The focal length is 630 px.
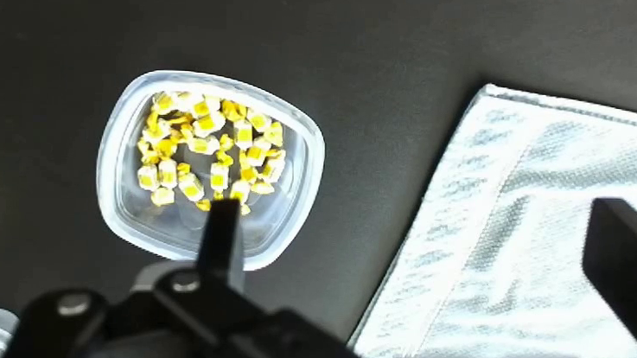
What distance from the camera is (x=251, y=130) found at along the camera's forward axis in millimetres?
538

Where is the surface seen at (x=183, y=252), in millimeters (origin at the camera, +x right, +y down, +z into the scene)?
(-120, 65, 560)

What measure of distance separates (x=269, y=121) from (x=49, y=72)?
18.5 cm

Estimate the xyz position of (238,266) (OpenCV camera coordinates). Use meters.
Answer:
(-0.018, 0.019, 0.141)

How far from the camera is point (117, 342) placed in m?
0.109

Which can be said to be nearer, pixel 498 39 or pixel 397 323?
pixel 498 39

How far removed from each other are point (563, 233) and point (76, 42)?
473mm

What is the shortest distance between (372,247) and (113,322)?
522 millimetres

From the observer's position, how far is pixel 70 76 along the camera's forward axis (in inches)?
20.41

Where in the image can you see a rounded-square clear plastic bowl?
[123, 189]

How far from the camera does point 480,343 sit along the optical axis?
690 millimetres

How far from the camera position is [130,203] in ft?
1.812

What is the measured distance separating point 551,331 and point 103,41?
0.532 metres

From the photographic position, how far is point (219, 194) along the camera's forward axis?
1.863 ft

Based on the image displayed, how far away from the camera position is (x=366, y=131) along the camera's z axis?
55.5 cm

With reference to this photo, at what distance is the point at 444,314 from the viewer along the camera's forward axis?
26.26 inches

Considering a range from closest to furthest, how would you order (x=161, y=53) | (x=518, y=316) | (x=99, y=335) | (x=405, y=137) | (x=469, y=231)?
(x=99, y=335)
(x=161, y=53)
(x=405, y=137)
(x=469, y=231)
(x=518, y=316)

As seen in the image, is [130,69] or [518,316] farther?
[518,316]
